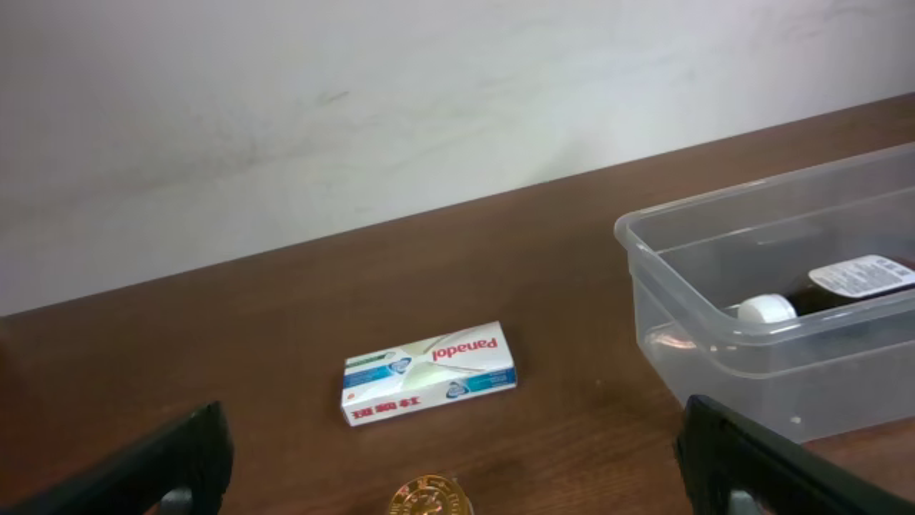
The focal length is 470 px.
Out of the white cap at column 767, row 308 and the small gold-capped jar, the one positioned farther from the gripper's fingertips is the white cap.
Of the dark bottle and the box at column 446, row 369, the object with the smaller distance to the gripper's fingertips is the box.
